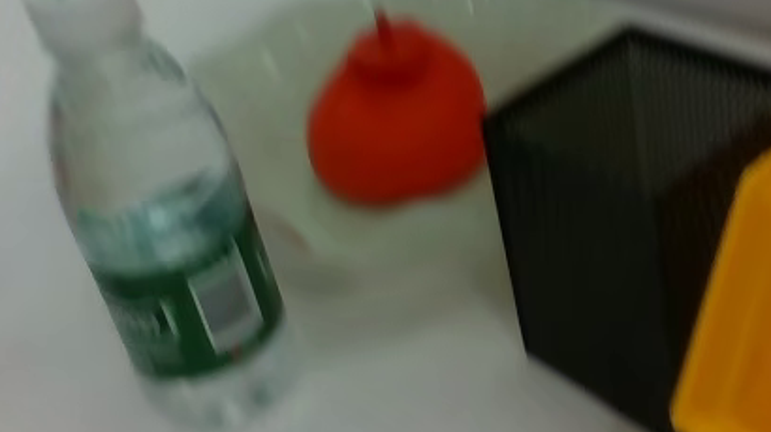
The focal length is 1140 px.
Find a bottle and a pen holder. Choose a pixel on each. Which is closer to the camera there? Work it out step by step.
Bottle: pixel (149, 185), depth ≈ 36.9 cm
Pen holder: pixel (600, 190), depth ≈ 32.6 cm
Comparison: 32.6 < 36.9
Answer: pen holder
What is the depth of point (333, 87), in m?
0.511
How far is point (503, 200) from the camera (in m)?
0.372
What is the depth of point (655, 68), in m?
0.387
